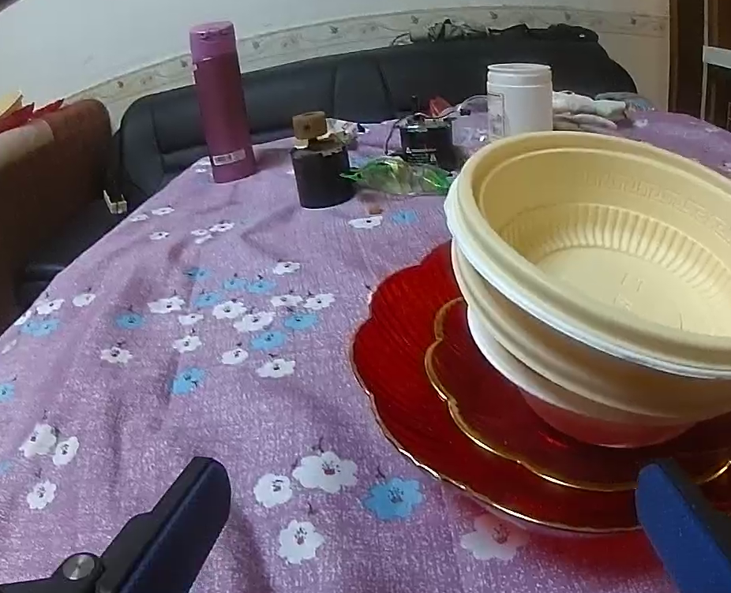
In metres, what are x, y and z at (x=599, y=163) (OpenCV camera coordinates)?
(0.109, -0.065, 0.205)

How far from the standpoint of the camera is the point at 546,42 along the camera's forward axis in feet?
4.830

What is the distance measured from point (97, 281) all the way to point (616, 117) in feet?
2.371

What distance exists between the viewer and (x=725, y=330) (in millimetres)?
161

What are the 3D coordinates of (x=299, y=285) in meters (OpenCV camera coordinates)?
(-0.048, -0.008, 0.347)

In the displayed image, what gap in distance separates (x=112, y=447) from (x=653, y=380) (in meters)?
0.242

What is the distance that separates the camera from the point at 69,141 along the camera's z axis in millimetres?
1450

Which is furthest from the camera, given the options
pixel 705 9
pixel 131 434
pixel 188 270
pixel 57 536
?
pixel 705 9

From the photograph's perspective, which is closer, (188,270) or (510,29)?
(188,270)

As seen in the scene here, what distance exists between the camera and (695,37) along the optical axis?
1275 mm

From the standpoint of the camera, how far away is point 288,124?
1.547 m

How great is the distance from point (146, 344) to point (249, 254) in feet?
0.408

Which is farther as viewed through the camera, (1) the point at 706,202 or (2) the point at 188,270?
(2) the point at 188,270

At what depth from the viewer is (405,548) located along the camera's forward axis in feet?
0.520

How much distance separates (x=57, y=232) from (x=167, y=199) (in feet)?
3.622

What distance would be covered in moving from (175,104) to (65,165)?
0.451 meters

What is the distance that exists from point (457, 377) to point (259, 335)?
143 millimetres

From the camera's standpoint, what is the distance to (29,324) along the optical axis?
0.343 metres

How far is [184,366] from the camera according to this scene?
0.916 feet

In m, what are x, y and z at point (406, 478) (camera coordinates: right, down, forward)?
(0.016, 0.075, 0.190)

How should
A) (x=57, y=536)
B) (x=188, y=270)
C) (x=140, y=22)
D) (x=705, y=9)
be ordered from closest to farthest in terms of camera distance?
(x=57, y=536)
(x=188, y=270)
(x=705, y=9)
(x=140, y=22)

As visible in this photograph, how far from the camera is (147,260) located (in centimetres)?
40.7

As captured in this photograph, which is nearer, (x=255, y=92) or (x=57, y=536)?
(x=57, y=536)
